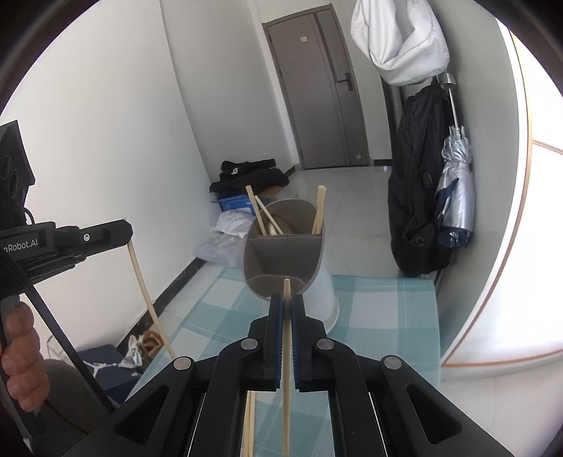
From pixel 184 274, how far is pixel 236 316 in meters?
0.969

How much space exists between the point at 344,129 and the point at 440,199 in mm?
2185

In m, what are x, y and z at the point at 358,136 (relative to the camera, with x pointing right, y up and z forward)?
(0.776, 1.185, 2.094)

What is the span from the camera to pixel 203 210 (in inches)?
51.47

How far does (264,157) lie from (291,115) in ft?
2.455

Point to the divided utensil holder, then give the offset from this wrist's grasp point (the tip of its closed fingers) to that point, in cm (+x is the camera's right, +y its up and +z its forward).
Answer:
(285, 253), offset (-0.5, 2.4, 15.0)

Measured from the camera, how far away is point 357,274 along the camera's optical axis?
3.123 feet

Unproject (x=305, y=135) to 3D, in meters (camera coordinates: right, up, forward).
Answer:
(0.204, 1.276, 2.331)

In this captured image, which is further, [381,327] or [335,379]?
[381,327]

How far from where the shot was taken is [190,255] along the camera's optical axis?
124.0cm

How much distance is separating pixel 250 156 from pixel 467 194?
177.8 cm

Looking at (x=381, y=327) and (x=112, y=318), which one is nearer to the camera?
(x=381, y=327)

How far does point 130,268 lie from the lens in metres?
0.877

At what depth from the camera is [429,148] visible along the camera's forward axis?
12.52 inches

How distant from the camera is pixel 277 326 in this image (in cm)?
9.1

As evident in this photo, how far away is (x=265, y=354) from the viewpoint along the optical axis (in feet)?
0.249

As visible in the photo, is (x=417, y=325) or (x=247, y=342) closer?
(x=247, y=342)

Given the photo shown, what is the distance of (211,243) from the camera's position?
127.0cm
